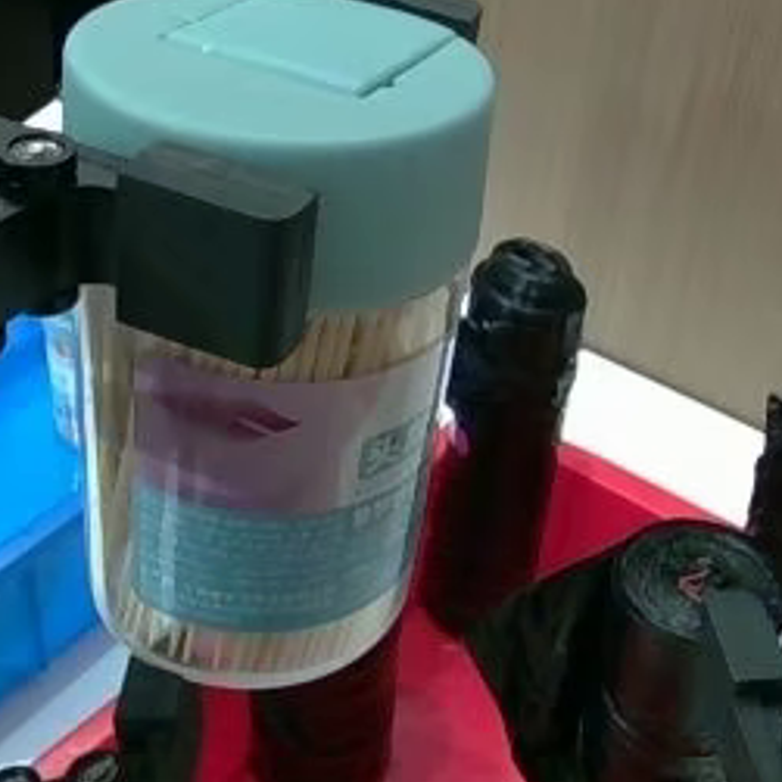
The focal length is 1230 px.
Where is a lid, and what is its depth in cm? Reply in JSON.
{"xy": [353, 101], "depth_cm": 13.4}
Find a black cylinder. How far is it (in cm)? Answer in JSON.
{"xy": [512, 366], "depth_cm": 41.2}
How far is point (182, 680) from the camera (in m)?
0.17
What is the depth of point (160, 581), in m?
0.16
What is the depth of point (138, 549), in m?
0.16
